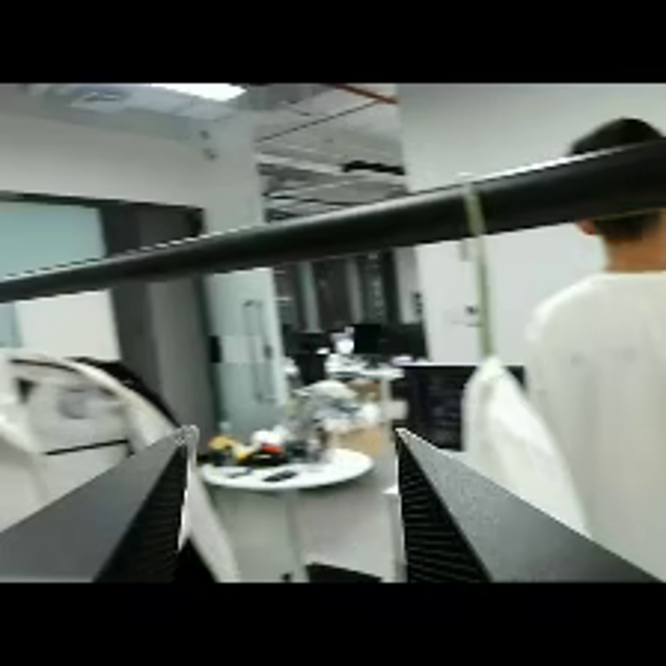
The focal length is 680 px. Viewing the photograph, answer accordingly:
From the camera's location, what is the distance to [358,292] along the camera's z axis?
564.0cm

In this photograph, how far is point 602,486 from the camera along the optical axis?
1.08 meters

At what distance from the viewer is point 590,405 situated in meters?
1.08

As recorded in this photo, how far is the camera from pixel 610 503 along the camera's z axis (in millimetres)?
1071

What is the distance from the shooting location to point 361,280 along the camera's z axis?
563.9 centimetres

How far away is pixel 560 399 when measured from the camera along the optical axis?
1111 millimetres

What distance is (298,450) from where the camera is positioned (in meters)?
2.89

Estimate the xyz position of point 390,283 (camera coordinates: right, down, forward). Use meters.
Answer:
(0.829, -0.673, 5.547)

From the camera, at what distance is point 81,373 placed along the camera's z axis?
77.6 cm

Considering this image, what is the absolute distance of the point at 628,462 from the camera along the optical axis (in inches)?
41.29
